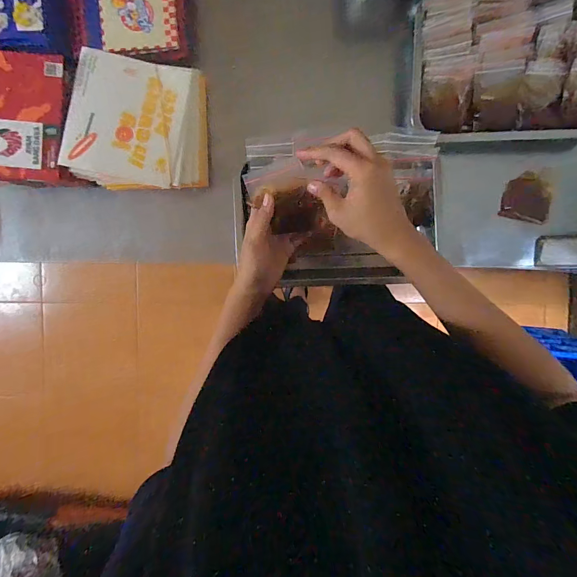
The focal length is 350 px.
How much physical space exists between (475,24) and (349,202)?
0.382 metres

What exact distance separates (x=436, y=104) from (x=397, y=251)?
315mm

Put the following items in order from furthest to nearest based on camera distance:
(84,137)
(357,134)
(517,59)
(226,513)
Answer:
1. (517,59)
2. (84,137)
3. (226,513)
4. (357,134)

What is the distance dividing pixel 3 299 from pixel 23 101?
133.2 centimetres

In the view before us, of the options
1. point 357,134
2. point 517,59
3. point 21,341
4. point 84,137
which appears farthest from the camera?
point 21,341

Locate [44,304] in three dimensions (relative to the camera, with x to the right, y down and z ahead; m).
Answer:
(-1.039, 0.061, 1.405)

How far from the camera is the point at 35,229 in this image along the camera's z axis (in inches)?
22.28

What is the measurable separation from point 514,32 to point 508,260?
33.5 centimetres

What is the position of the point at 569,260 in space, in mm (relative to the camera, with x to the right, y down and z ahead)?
(445, -50, 587)

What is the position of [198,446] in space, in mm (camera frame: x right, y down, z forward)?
(-108, 184, 422)

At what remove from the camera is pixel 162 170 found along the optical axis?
0.485 meters

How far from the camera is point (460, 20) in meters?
0.488

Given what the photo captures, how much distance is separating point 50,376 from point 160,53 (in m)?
1.399

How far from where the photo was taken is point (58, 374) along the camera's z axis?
4.511ft

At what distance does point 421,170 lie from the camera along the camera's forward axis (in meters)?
0.529

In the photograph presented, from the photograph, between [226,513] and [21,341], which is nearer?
[226,513]

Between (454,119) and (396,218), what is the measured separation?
0.297 meters

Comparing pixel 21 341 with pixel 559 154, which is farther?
pixel 21 341

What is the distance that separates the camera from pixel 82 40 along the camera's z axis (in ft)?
1.471

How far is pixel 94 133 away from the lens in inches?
18.08

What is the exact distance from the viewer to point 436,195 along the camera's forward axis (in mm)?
534

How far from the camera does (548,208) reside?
57.2 cm
